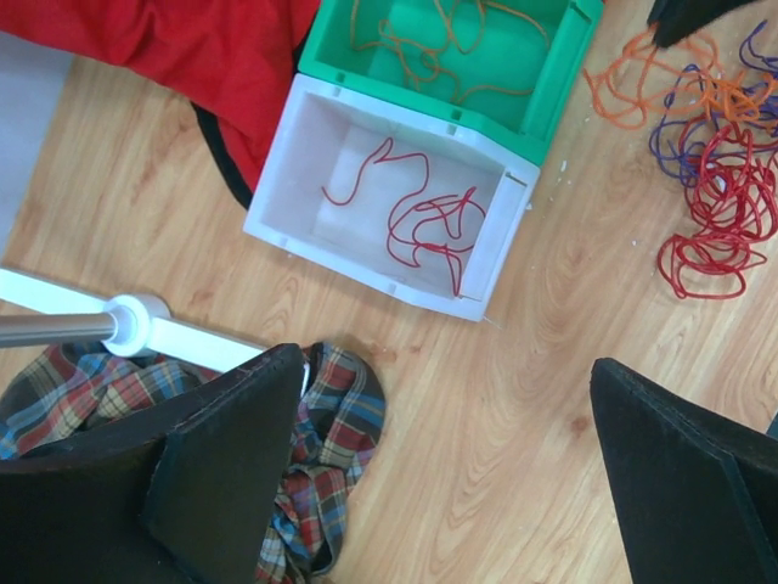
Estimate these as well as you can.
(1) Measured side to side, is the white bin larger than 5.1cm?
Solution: Yes.
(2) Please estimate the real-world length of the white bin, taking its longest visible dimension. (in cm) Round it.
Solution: Best guess, 18cm.
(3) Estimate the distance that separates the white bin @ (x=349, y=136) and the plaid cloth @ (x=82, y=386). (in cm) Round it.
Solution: Approximately 32cm.
